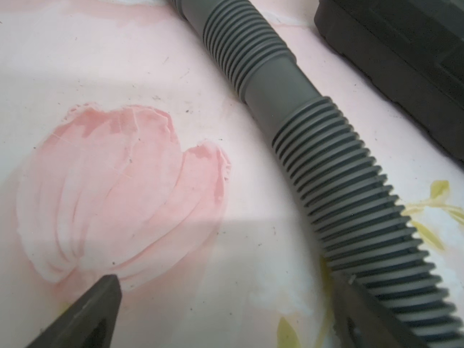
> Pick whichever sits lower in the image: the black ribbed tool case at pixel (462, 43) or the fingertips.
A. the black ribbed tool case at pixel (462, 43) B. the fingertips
B
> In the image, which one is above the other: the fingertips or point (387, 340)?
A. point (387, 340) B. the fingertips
B
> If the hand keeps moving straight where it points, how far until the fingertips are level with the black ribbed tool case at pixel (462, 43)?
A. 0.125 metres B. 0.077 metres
A
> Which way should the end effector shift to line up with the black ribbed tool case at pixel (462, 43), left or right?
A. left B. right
B
